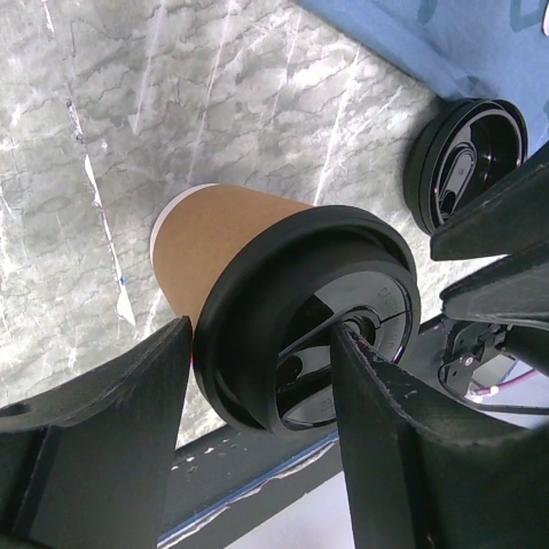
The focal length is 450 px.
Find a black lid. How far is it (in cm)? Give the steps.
Pixel: (473, 143)
Edges: (404, 197), (517, 109)
Apparent size = sqrt((517 - 404)**2 + (197 - 109)**2) = 143 px
Physical size ~ 8.4 cm
Depth = focal length * physical size / apparent size = 450 * 8.4 / 143 = 26.4 cm
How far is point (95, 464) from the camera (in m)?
0.074
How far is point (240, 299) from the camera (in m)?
0.135
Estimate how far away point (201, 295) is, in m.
0.148
